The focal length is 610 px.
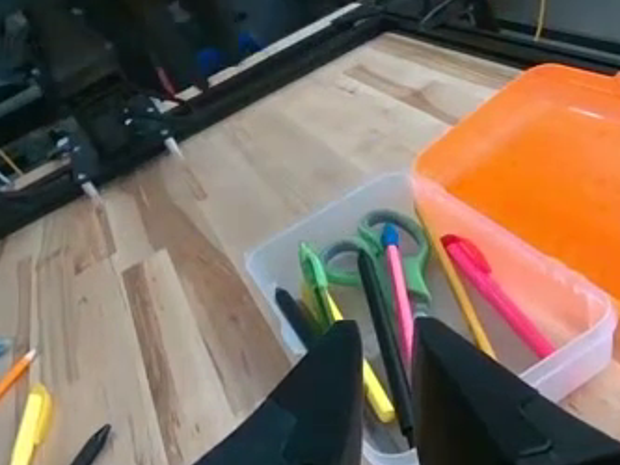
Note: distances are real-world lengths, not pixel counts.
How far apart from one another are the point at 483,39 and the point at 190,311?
1.355 ft

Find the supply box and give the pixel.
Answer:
[565,341]

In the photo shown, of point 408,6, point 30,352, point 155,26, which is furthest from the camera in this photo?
point 408,6

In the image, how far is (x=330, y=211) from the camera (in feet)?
1.400

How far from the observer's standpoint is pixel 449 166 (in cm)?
44.2

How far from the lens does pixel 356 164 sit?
0.533 meters

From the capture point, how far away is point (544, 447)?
2.34 inches

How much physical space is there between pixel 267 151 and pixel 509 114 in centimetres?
26.1

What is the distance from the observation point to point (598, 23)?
2.696 metres

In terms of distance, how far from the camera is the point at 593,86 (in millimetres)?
406

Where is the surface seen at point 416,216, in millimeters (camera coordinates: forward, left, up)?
(416, -74, 11)

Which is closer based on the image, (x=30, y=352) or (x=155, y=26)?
(x=155, y=26)

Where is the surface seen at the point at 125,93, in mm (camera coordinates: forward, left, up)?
(733, 222, 167)

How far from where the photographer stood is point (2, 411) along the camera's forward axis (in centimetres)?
43.6

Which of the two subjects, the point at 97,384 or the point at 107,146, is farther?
the point at 107,146

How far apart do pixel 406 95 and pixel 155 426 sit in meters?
0.399

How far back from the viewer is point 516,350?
0.306 m

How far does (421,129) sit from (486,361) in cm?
47.4
